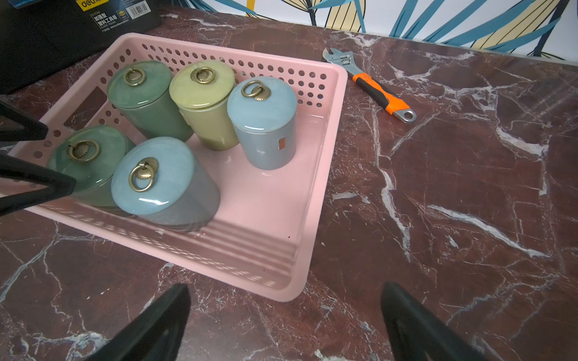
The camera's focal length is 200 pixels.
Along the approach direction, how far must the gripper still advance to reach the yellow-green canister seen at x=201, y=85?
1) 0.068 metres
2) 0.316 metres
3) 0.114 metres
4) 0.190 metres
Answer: 4) 0.190 metres
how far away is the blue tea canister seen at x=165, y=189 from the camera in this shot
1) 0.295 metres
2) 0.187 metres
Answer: 2) 0.187 metres
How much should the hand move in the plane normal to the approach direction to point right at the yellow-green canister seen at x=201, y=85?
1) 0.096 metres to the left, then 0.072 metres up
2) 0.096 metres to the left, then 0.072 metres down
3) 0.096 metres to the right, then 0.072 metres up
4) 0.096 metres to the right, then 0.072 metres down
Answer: 1) 0.096 metres to the left, then 0.072 metres up
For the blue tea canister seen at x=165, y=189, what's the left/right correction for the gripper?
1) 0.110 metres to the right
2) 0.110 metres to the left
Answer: 2) 0.110 metres to the left
